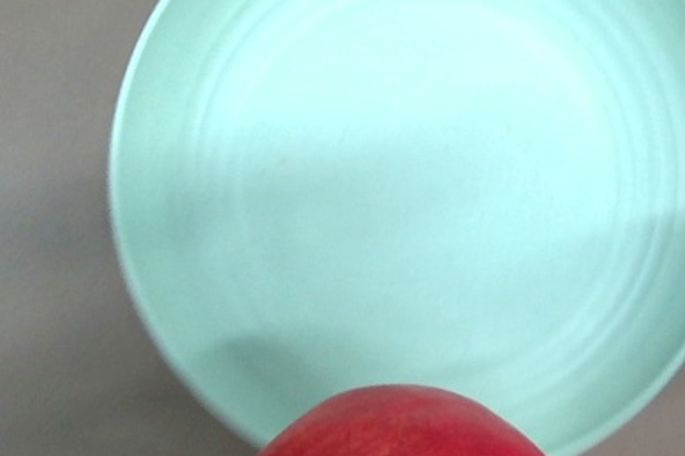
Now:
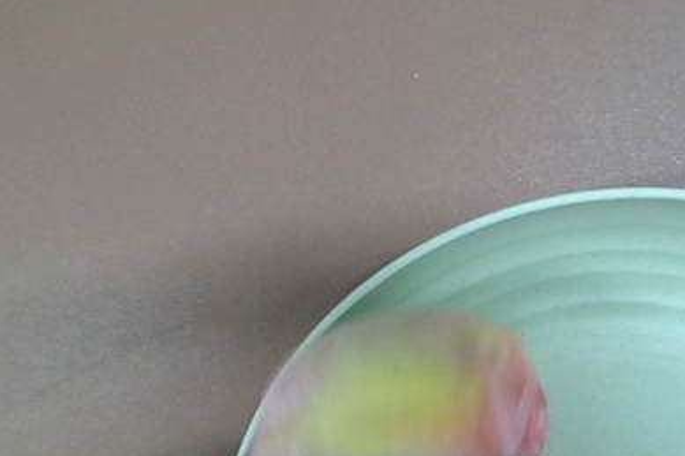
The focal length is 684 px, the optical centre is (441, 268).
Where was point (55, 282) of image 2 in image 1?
out of view
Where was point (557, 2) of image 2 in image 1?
out of view
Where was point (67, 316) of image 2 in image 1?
out of view
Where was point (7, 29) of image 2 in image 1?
out of view
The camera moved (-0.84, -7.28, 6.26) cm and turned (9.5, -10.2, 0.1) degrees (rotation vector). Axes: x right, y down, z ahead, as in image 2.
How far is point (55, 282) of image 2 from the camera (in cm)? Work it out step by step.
Match in image 1: out of view, so can't triangulate
Estimated depth ≈ 21.5 cm
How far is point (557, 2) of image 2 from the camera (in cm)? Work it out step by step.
Match in image 1: out of view, so can't triangulate
Estimated depth ≈ 19.7 cm
